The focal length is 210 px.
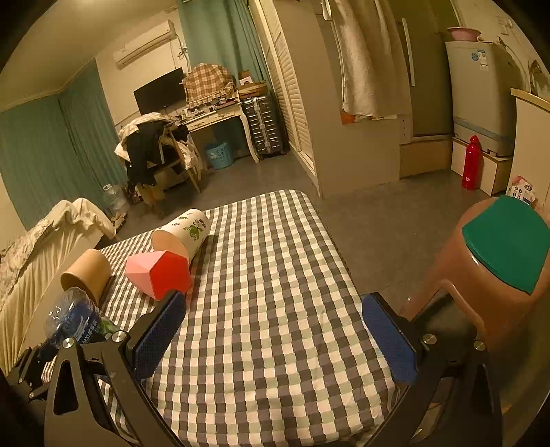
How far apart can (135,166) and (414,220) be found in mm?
1934

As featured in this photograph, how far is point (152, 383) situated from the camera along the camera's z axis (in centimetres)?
14.9

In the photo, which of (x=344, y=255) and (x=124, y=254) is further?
(x=344, y=255)

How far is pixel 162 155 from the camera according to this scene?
4.615ft

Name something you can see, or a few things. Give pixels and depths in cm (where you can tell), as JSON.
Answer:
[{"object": "red flask", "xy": [471, 167]}, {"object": "white leaf-print cup", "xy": [186, 232], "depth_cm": 27.2}]

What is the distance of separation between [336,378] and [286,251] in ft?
0.548

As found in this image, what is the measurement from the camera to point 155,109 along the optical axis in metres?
2.046

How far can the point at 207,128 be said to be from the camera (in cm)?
228.7

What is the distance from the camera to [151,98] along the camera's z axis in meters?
1.951

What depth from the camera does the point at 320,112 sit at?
1002mm

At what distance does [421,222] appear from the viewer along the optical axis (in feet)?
3.053

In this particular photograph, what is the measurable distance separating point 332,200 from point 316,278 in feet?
3.729

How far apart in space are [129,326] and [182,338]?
0.099m

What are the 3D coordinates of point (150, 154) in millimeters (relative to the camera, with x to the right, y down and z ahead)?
(-954, -581, 1343)

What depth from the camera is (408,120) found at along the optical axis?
1040 millimetres

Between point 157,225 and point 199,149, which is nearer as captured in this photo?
point 157,225

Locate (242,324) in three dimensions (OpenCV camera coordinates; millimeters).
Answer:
(-33, 94, 197)

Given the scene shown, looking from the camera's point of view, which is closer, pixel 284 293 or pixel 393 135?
pixel 284 293
